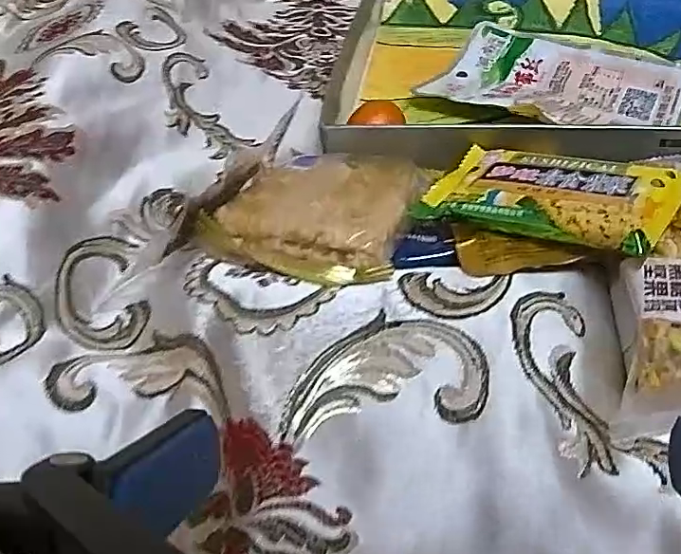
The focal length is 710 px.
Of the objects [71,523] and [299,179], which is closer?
[71,523]

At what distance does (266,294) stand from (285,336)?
0.066 ft

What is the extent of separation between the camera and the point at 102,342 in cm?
24.9

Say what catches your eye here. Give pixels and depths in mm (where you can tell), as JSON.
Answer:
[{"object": "clear cracker pack", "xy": [317, 214]}, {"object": "white snack packet", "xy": [563, 78], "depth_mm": 398}, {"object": "yellow-green bar", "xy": [563, 196], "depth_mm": 268}, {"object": "small orange ball", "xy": [377, 113]}, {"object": "grey tray", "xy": [630, 145]}]

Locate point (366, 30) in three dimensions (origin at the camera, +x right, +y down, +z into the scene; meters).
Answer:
(0.015, -0.171, 0.472)

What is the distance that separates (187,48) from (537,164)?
0.829ft

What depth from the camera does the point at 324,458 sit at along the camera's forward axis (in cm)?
21.7

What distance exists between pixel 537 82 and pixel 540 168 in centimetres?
13.9

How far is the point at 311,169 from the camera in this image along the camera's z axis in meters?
0.33

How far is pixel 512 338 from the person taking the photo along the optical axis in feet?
0.79

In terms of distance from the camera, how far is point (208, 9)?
0.51 metres

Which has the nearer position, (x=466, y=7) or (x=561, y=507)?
(x=561, y=507)

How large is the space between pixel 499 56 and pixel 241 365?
0.29 meters

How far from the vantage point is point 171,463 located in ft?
0.38

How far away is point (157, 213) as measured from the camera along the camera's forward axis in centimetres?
32.6

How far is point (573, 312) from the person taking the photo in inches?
9.79

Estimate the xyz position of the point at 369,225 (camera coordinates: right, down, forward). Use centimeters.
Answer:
(1.1, -2.0, 27.8)

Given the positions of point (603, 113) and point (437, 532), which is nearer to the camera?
point (437, 532)
